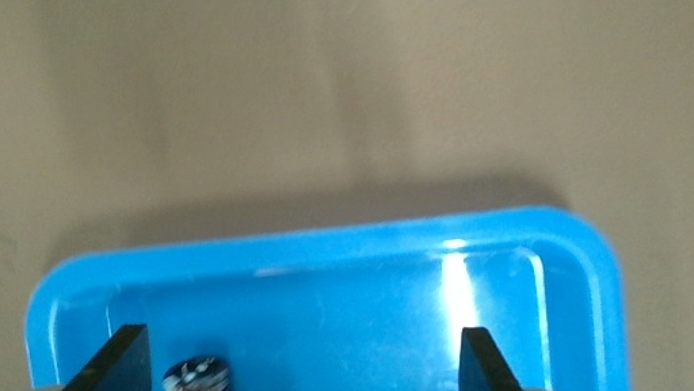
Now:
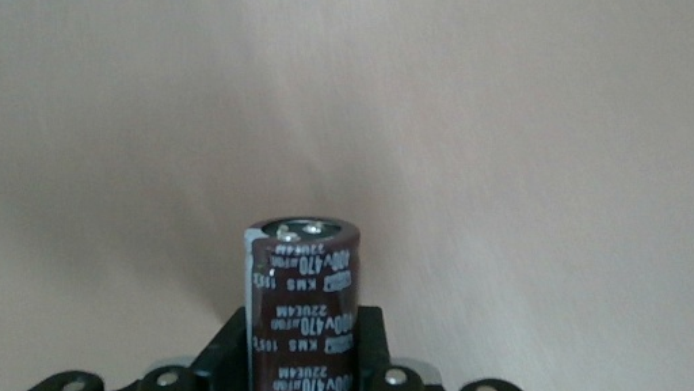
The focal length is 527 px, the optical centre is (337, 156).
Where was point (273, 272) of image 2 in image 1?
moved
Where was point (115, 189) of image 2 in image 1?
out of view
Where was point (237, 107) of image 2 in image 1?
out of view
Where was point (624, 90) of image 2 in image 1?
out of view
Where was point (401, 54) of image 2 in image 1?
out of view
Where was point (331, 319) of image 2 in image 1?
moved
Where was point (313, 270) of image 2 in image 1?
moved
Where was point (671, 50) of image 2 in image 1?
out of view
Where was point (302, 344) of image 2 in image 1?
moved
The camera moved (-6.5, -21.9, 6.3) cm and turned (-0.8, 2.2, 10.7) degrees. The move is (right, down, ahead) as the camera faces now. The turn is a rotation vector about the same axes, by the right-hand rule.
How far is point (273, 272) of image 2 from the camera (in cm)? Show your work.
Same point in image 1: it moved, so can't triangulate
Depth ≈ 12.1 cm
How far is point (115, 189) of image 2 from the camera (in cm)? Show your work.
Same point in image 1: out of view, so can't triangulate
Depth ≈ 16.8 cm
